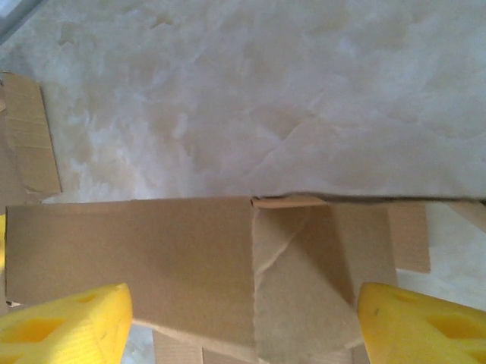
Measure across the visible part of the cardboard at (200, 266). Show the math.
Actual size ≈ 4.7 cm
Edges: (199, 347), (202, 199)
Size in the image = √((202 − 199)² + (347 − 199)²) = 148 px
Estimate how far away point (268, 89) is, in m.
0.24
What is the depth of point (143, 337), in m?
0.33
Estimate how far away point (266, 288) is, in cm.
8.7
